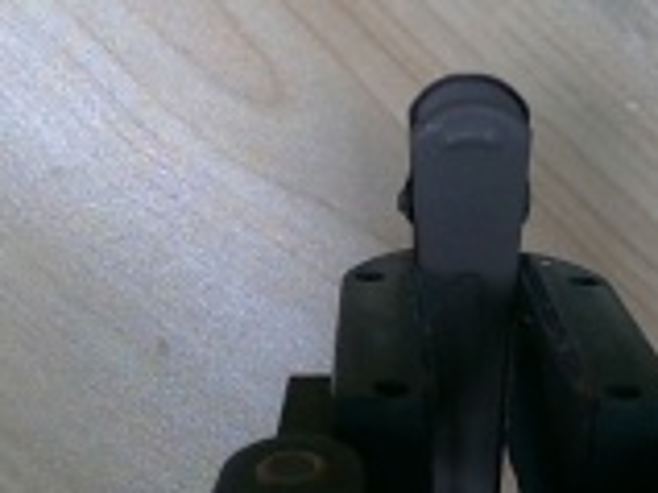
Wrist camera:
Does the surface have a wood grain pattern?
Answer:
Yes, wood grain lines run across the surface.
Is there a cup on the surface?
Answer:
No, there is no cup in view.
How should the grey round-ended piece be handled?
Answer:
Grip its flat sides gently.
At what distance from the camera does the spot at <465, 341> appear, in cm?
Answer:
9.2cm
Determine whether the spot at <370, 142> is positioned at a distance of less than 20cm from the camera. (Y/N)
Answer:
Y
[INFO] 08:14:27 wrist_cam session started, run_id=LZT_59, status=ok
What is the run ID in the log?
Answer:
The run ID is LZT_59.
